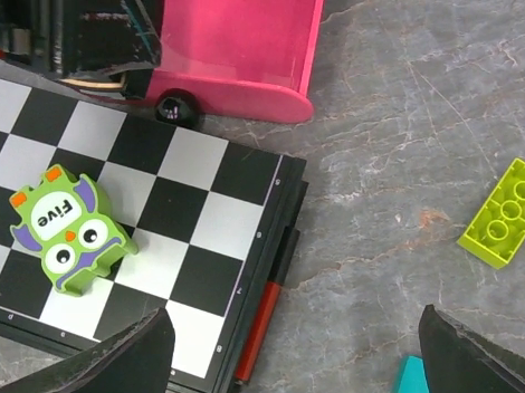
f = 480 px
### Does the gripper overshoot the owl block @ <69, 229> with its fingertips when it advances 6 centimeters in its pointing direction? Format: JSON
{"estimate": false}

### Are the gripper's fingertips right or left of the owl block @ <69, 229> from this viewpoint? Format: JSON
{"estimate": "right"}

